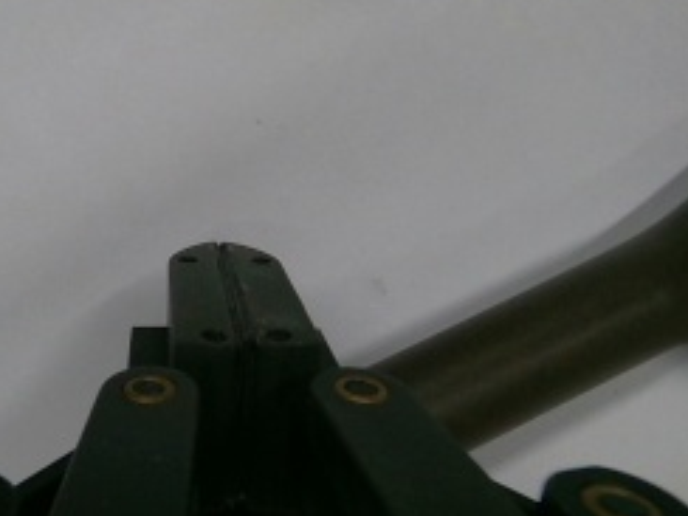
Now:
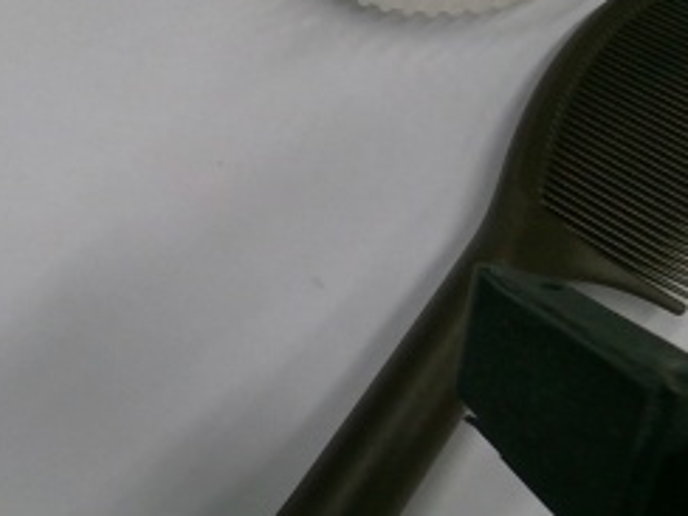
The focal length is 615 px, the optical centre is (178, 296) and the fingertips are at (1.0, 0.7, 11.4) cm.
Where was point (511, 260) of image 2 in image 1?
[669, 293]
